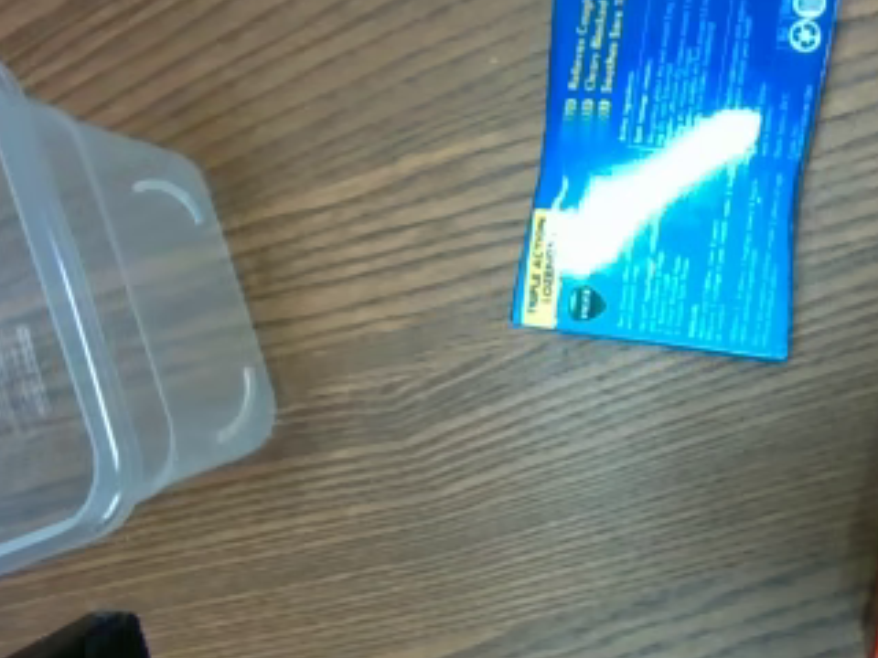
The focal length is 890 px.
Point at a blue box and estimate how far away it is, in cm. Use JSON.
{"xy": [687, 39], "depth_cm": 25.3}
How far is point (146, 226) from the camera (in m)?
0.268
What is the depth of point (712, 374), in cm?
28.5
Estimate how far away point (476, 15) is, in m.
0.297
